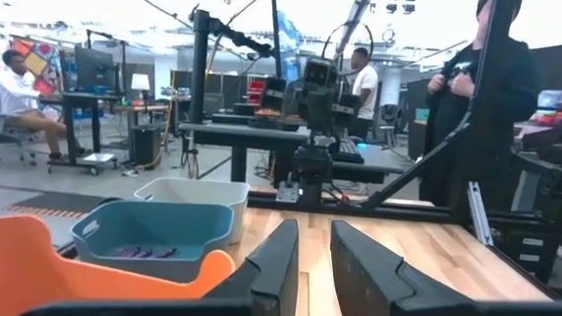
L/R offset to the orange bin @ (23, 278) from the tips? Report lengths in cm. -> 28.8 centimeters to the left
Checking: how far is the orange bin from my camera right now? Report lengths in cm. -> 33.0 centimeters
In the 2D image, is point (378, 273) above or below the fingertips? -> below
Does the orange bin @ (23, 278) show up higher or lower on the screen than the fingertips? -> lower
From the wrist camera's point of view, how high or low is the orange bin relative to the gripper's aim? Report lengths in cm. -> 15.6 centimeters down
